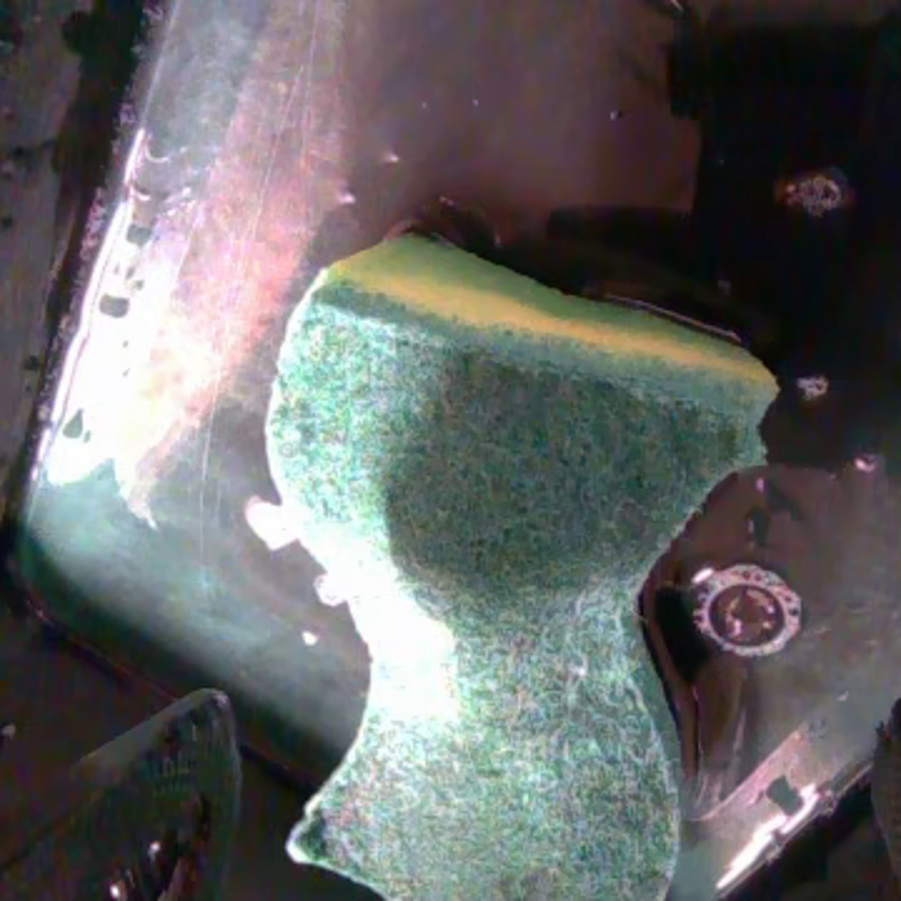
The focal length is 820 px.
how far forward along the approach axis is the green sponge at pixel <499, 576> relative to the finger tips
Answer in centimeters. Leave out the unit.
2.3

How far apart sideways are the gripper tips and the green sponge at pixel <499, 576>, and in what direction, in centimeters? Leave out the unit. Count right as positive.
-0.7

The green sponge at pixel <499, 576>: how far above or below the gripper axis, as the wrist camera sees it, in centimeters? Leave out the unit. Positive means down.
-0.7

